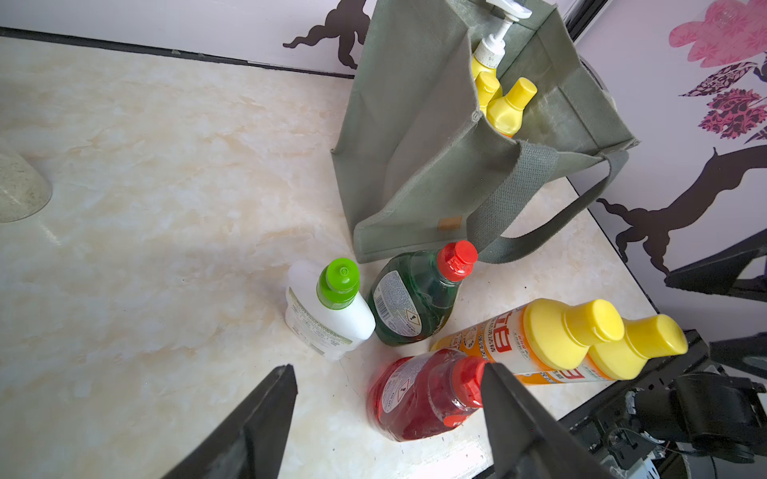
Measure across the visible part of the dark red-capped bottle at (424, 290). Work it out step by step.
True size ≈ 8.4 cm
Endpoints: (416, 252), (434, 333)
Apparent size = √((434 − 416)² + (333 − 252)²) = 83 px
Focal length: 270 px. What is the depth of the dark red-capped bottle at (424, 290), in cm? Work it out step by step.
Depth = focal length × true size / apparent size = 270 × 8.4 / 83 = 27.3 cm
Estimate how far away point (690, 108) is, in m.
0.569
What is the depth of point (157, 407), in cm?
26.5
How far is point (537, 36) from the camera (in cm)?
35.5
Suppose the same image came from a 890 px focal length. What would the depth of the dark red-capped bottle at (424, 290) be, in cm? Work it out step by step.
Depth = focal length × true size / apparent size = 890 × 8.4 / 83 = 90.1 cm
